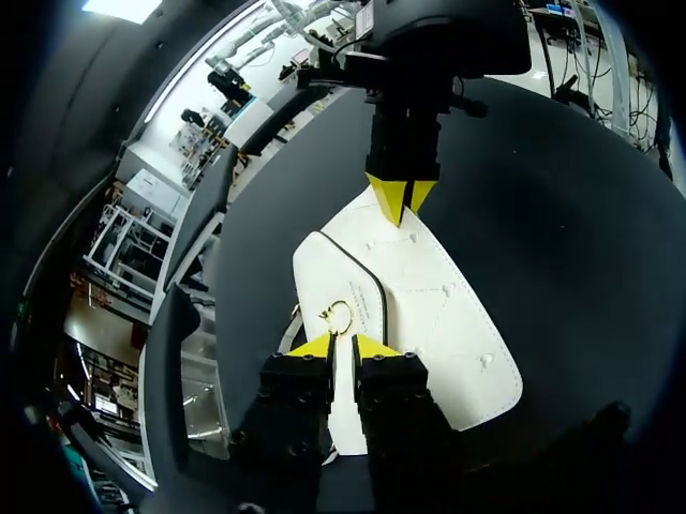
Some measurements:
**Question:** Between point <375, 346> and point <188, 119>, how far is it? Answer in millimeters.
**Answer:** 5412

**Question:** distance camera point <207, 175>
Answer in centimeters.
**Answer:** 197

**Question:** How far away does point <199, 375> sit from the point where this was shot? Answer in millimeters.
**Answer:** 1367

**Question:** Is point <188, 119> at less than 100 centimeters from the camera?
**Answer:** no

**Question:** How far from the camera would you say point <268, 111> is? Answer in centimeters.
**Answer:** 117

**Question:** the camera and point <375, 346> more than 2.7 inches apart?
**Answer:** yes

